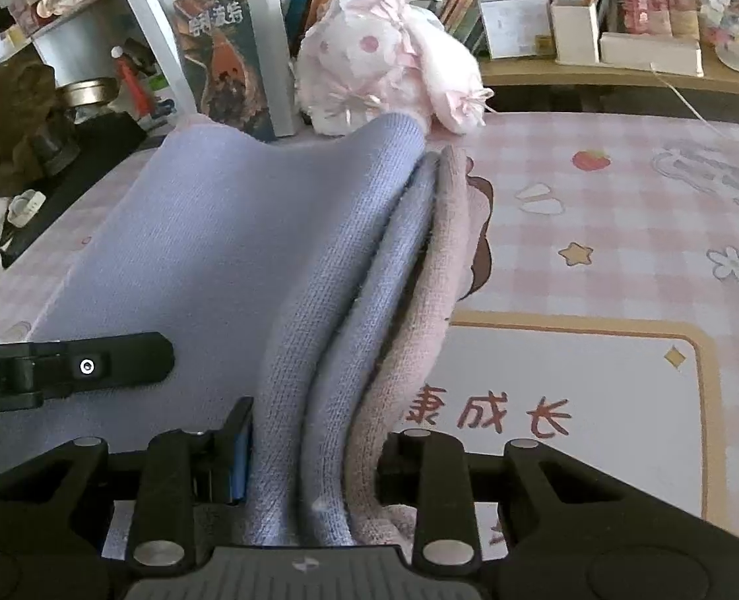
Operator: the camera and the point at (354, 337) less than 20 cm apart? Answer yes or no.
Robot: yes
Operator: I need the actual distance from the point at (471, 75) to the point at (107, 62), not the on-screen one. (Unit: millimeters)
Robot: 913 mm
